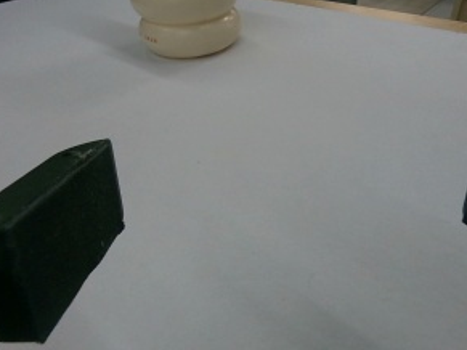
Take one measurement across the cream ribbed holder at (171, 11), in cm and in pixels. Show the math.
Physical size ≈ 9.2 cm
Edge pixels: (135, 11), (235, 11)
Apparent size = 235 - 135 = 100 px
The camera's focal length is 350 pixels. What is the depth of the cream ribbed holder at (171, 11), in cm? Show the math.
Distance = focal length × physical size / apparent size = 350 × 9.2 / 100 = 32.2 cm
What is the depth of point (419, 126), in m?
0.233
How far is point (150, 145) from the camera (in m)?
0.231
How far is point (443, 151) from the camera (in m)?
0.211
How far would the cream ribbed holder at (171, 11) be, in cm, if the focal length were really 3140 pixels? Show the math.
Distance = focal length × physical size / apparent size = 3140 × 9.2 / 100 = 288.9 cm
